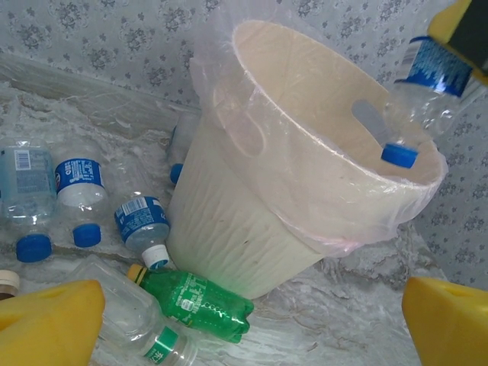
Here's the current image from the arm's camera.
Would shifting the liner at (221, 46) to the right, in the camera's view, reduce its clearance from the held bottle at (431, 76)?

Yes.

A vertical partition drawn in the image halfway between the held bottle at (431, 76) and the liner at (221, 46) splits the picture in two. Which part holds the liner at (221, 46): right or left?

Left.

